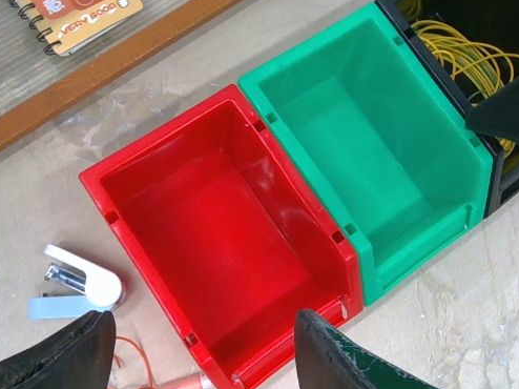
Query: From the wrist camera's view, on which side of the gripper, left or right, could another object sit without sharing the spiral notebook at x=69, y=14's side?
a. left b. right
Result: b. right
Query: If the goal is to get the black bin at x=509, y=18 nearer the photo's vertical midline, should I tap its right or left side?
a. left b. right
Result: b. right
Query: Suppose the picture is rotated 360 degrees. Which side of the gripper would the spiral notebook at x=69, y=14 then be on, right or left?
a. left b. right
Result: a. left
